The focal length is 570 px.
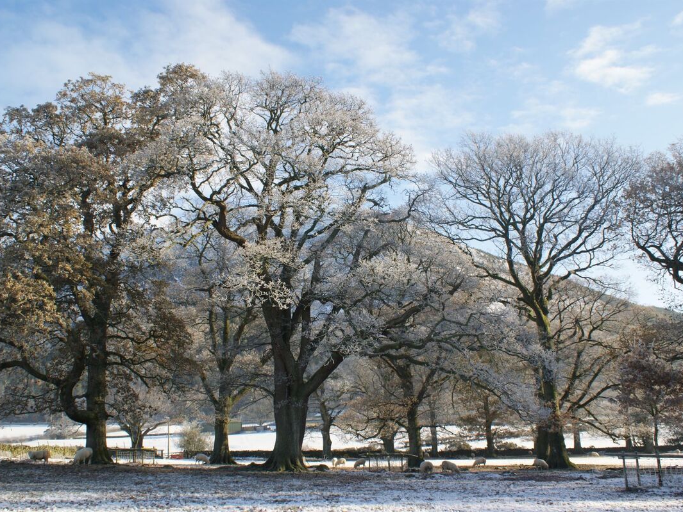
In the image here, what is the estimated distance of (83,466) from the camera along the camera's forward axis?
1748 cm

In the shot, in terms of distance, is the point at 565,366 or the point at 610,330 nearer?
the point at 565,366

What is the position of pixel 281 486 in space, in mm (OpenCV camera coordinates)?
(-1372, 5300, 12986)

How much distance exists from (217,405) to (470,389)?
11.4 m

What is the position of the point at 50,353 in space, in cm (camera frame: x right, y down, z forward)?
(-991, 331, 1904)

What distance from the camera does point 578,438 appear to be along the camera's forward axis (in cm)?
3663

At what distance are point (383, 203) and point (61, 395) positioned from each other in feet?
41.5

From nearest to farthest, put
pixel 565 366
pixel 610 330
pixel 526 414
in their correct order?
pixel 526 414, pixel 565 366, pixel 610 330

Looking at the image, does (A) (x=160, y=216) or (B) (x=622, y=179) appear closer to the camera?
(A) (x=160, y=216)

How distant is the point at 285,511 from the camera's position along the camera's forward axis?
910 centimetres

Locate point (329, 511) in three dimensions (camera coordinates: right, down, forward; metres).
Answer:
(-0.20, 4.13, 9.18)

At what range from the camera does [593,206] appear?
23432 mm

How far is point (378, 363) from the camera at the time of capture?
24.7 metres

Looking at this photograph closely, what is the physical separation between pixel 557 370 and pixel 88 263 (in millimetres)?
15717

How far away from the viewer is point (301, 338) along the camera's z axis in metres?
19.2

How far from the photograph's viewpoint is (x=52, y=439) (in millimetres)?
66491

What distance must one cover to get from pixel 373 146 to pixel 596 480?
1190 centimetres

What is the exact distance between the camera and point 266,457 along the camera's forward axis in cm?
3589

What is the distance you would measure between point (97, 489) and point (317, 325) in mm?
8122

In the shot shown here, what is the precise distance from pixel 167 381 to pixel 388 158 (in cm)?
1117

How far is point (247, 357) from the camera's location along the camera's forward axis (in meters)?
27.8

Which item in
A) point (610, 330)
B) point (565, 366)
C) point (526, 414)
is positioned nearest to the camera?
point (526, 414)

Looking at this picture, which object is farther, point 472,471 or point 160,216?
point 472,471
